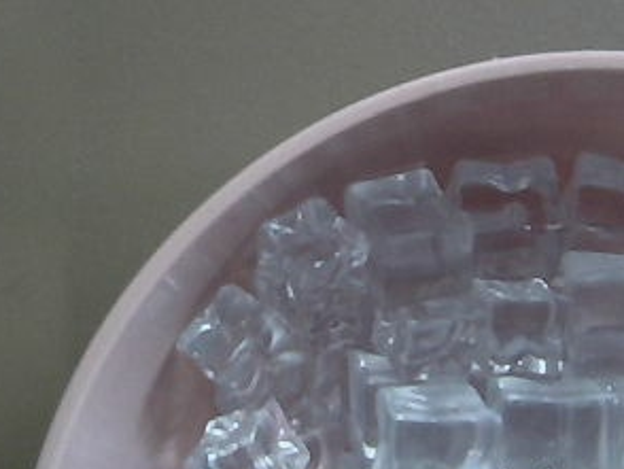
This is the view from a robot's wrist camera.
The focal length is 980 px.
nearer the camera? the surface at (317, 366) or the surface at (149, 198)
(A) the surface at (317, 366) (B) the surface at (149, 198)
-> A
